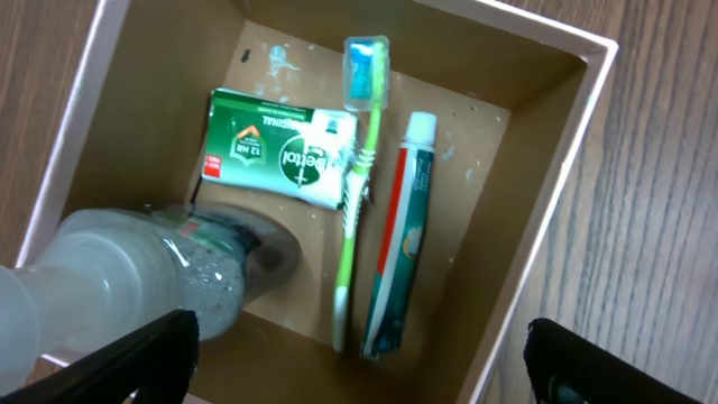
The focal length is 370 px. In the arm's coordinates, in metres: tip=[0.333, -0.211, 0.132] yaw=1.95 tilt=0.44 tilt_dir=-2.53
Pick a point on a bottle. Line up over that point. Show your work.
Bottle: at (130, 265)
Going straight down, the gripper lands at: (380, 257)
Offset right in the image ≈ -0.076 m
Offset up in the image ≈ 0.012 m (measured in the arm's xy plane; from this camera angle, the point appears below the landing spot)
Image right, in the arm's axes = (cos(yaw), sin(yaw)) = (cos(1.95), sin(1.95)) = (-0.370, 0.929)
Image up, in the arm's axes = (-sin(yaw), cos(yaw)) = (-0.929, -0.370)
Move = offset right · image right + offset up · image up = -0.076 · (-0.370, 0.929) + 0.012 · (-0.929, -0.370) = (0.017, -0.075) m
Target = tip + move = (0.333, -0.211) + (0.017, -0.075) = (0.350, -0.286) m
Length of the move = √(0.017² + (-0.075)²) = 0.077 m
Lined up already (within 0.02 m)? 0.077 ≥ 0.02, so no
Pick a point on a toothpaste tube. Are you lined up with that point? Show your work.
Toothpaste tube: at (405, 226)
Going straight down, the gripper lands at: (380, 257)
Offset right in the image ≈ 0.014 m
Offset up in the image ≈ 0.018 m
Image right, in the arm's axes = (cos(yaw), sin(yaw)) = (cos(1.95), sin(1.95)) = (-0.370, 0.929)
Image up, in the arm's axes = (-sin(yaw), cos(yaw)) = (-0.929, -0.370)
Move = offset right · image right + offset up · image up = 0.014 · (-0.370, 0.929) + 0.018 · (-0.929, -0.370) = (-0.022, 0.006) m
Target = tip + move = (0.333, -0.211) + (-0.022, 0.006) = (0.311, -0.205) m
Length of the move = √((-0.022)² + 0.006²) = 0.023 m
Lined up (within 0.02 m)? 0.023 ≥ 0.02, so no
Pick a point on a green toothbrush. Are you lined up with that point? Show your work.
Green toothbrush: at (365, 79)
Going straight down, the gripper lands at: (380, 257)
Offset right in the image ≈ -0.008 m
Offset up in the image ≈ 0.095 m
Image right, in the arm's axes = (cos(yaw), sin(yaw)) = (cos(1.95), sin(1.95)) = (-0.370, 0.929)
Image up, in the arm's axes = (-sin(yaw), cos(yaw)) = (-0.929, -0.370)
Move = offset right · image right + offset up · image up = -0.008 · (-0.370, 0.929) + 0.095 · (-0.929, -0.370) = (-0.085, -0.043) m
Target = tip + move = (0.333, -0.211) + (-0.085, -0.043) = (0.248, -0.254) m
Length of the move = √((-0.085)² + (-0.043)²) = 0.095 m
Lined up (within 0.02 m)? 0.095 ≥ 0.02, so no
